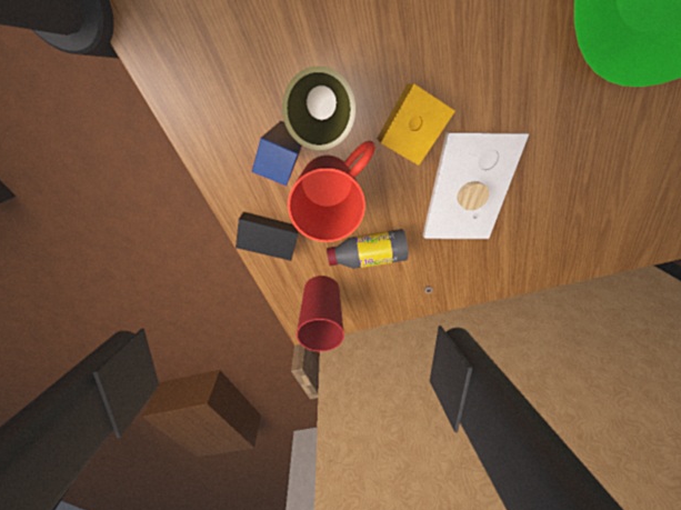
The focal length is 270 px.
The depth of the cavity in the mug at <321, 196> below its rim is 9.3 cm.
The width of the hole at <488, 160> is 2.7 cm.
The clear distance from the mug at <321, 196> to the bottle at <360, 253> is 4.8 cm.
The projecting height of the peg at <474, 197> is 1.3 cm.
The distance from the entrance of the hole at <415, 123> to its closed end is 0.8 cm.
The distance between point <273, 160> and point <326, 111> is 13.4 cm.
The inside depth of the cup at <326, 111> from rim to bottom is 10.2 cm.
